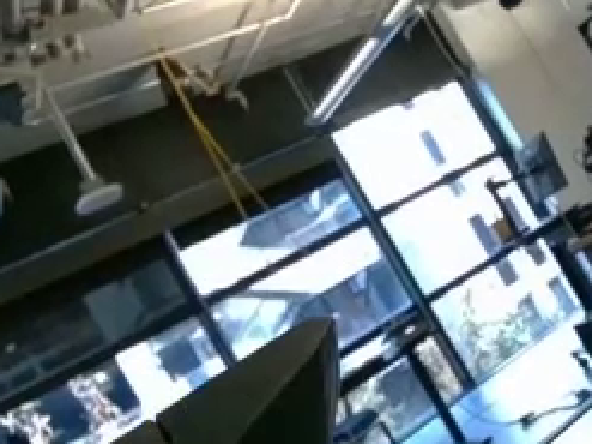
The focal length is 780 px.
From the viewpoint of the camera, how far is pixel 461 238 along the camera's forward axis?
4.604 meters

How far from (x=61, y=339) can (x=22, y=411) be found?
0.404 m

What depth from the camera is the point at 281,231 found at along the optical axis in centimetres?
465.4

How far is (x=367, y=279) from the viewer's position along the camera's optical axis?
451.3 centimetres

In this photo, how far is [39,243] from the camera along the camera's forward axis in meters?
4.593

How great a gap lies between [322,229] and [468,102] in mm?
1179

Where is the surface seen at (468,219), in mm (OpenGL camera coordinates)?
(1033, 15, -4593)

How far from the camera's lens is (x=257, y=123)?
4.673 m

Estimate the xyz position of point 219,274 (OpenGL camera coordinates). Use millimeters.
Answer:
(-409, -301, -4653)

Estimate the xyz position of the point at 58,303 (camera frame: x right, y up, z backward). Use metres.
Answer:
(-1.246, -0.445, -4.622)

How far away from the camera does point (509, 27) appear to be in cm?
455.0

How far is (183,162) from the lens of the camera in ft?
15.272

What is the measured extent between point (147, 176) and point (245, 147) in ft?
1.859

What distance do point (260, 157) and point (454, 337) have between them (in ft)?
5.062

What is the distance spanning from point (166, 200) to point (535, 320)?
2283 mm

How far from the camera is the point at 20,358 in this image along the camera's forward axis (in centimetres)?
453.8

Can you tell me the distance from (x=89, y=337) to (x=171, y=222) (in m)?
0.753

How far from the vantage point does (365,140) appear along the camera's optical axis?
182.85 inches
